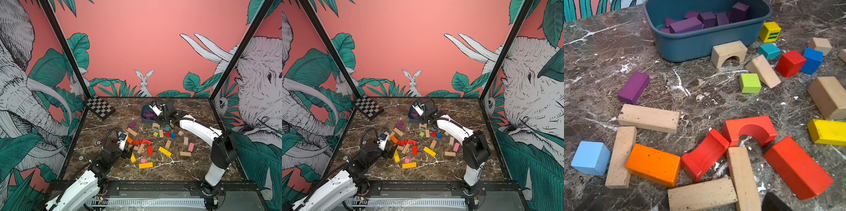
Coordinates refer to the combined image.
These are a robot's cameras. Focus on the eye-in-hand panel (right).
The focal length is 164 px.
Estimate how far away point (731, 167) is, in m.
0.201
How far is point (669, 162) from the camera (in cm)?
19.0
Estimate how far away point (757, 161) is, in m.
0.218
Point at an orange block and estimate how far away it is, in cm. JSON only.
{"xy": [653, 165], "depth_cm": 18.8}
